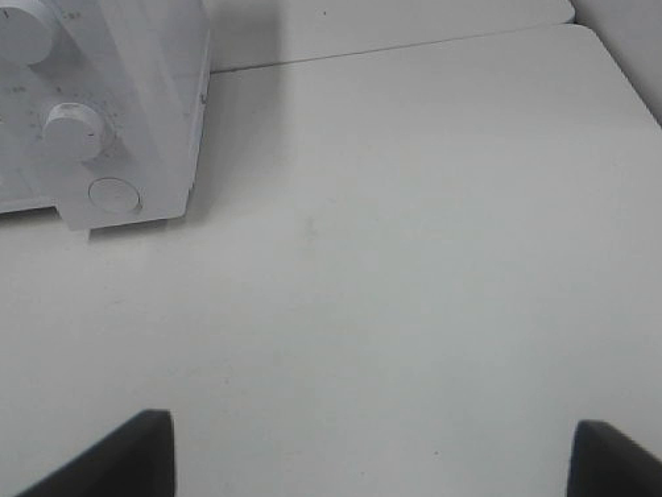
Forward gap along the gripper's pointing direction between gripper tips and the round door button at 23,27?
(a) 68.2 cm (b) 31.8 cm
b
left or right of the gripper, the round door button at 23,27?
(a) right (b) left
b
